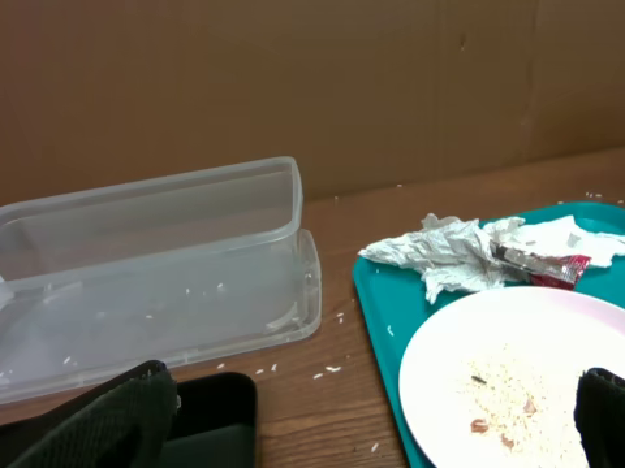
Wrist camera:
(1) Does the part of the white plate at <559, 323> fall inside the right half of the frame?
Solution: yes
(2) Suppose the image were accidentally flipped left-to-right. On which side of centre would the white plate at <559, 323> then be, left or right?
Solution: left
